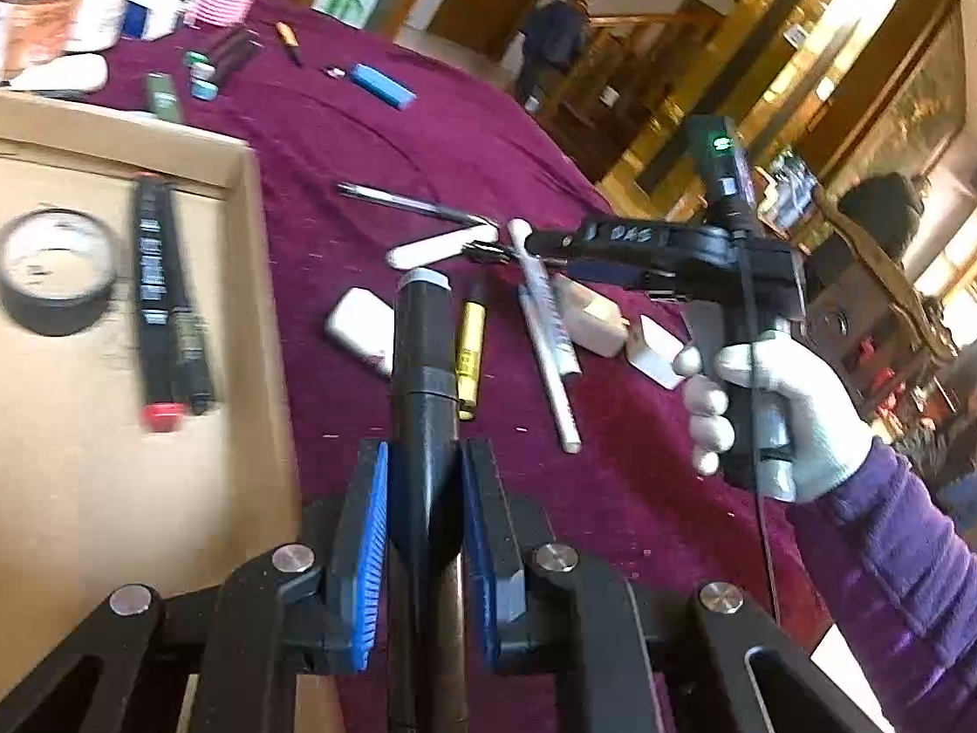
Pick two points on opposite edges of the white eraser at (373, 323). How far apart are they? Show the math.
Physical size ≈ 2.9 cm
Edge pixels: (352, 353), (387, 304)
Size in pixels = √((387 − 352)² + (353 − 304)²) = 60 px
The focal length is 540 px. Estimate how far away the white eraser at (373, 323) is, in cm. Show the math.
Depth = focal length × physical size ÷ size in pixels = 540 × 2.9 ÷ 60 = 26.1 cm
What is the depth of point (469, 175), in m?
0.52
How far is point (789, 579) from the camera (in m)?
0.32
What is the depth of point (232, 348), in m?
0.21
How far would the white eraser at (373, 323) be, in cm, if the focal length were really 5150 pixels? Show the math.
Depth = focal length × physical size ÷ size in pixels = 5150 × 2.9 ÷ 60 = 248.9 cm
